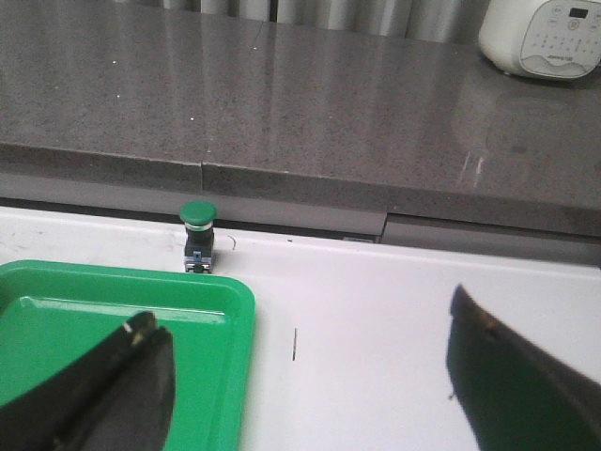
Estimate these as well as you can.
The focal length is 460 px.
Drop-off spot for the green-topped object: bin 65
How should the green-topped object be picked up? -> Grip it gently by its sides
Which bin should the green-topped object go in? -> Bin 65
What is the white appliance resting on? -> A dark, glossy countertop
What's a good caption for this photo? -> A gripper reaches over a white tabletop with a green tray and a small green-topped object.
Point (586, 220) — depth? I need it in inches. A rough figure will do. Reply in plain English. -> Somewhere near 21 inches.
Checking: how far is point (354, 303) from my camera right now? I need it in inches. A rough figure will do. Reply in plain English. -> Close to 20 inches.
